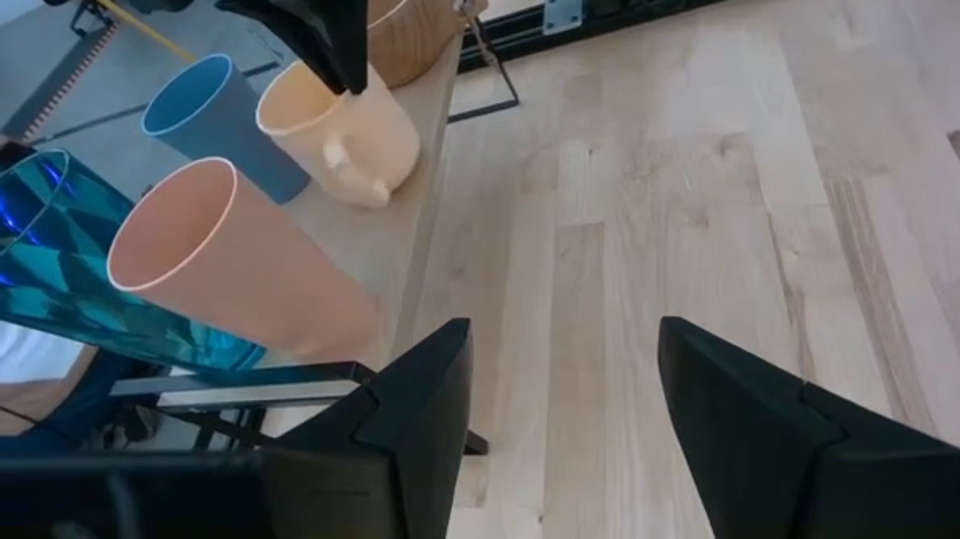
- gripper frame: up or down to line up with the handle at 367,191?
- down
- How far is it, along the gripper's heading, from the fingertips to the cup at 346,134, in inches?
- approx. 9.8 inches
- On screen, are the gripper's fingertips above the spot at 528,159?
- no
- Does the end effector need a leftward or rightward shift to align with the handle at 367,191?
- left
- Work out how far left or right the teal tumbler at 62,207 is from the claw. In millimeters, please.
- left 235 millimeters
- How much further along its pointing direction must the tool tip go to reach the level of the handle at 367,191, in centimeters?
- approx. 27.8 centimeters
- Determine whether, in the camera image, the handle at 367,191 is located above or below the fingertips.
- above
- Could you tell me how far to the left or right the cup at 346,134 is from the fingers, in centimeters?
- left 12.4 centimeters
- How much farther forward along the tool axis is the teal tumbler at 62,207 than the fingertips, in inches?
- approx. 5.8 inches
